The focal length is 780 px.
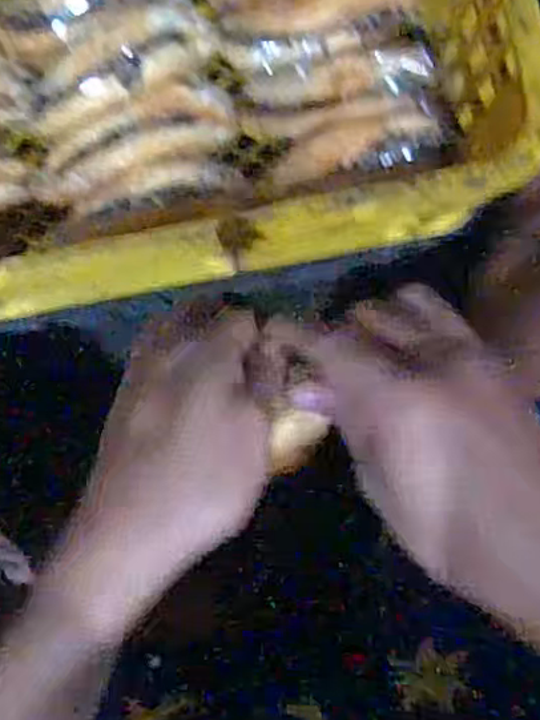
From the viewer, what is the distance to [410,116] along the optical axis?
509mm

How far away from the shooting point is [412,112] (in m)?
0.509

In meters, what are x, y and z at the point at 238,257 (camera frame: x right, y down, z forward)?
(-0.024, -0.077, 0.574)

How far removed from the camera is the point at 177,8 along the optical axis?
560 millimetres

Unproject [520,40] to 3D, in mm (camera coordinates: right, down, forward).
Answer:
(144, -187, 459)

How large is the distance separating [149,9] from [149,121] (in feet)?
0.279

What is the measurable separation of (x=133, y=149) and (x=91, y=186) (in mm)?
39

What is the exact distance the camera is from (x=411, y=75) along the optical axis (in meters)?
0.516

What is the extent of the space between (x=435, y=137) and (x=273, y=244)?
0.447ft

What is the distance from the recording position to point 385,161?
49.5 centimetres

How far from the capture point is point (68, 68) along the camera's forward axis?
52.4 centimetres

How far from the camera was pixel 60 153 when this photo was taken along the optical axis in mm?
513

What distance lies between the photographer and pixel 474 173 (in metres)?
0.456

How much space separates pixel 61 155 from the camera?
51.4cm

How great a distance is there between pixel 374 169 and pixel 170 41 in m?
0.163

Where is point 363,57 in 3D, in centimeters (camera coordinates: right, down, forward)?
(6.1, -20.2, 51.8)
